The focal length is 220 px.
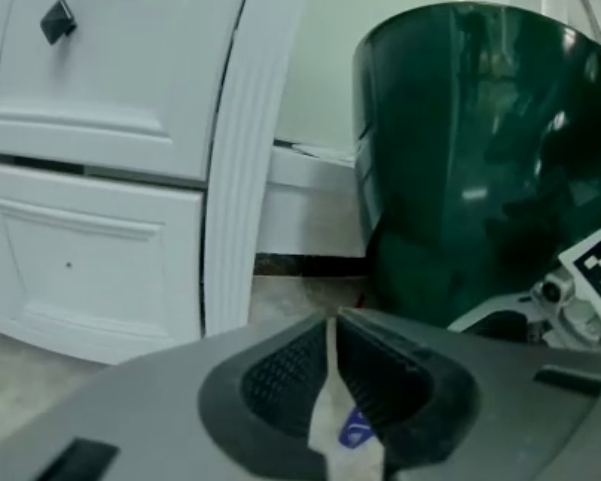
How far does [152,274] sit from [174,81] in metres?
0.190

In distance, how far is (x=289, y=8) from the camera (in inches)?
5.07

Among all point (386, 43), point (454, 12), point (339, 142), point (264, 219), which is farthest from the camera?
point (339, 142)

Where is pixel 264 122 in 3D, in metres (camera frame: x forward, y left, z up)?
(0.175, 0.033, 0.099)

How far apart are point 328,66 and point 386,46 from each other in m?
0.577

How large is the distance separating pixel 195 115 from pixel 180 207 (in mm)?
83

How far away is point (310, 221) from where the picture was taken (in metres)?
0.756

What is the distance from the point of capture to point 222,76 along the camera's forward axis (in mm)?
150

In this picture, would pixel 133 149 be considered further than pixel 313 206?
No

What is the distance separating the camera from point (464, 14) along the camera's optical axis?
12.7 cm

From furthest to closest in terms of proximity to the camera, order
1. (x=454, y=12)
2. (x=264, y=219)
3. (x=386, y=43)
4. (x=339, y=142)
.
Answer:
(x=339, y=142), (x=264, y=219), (x=386, y=43), (x=454, y=12)

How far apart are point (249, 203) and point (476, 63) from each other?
29.6cm

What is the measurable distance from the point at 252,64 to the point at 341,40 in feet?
2.580

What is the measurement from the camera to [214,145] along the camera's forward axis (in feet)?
0.573

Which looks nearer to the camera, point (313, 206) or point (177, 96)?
point (177, 96)

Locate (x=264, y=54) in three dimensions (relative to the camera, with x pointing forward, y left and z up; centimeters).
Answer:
(14.6, 3.5, 15.0)

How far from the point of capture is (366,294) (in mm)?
812

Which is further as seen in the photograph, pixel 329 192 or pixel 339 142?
pixel 339 142

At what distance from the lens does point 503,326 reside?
150 millimetres

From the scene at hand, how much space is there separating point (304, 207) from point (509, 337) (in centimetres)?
64.0

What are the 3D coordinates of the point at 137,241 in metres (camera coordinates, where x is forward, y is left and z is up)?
(0.205, 0.162, -0.007)

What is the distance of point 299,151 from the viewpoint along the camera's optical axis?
0.745 m

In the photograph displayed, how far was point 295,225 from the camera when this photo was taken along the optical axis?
2.460 ft
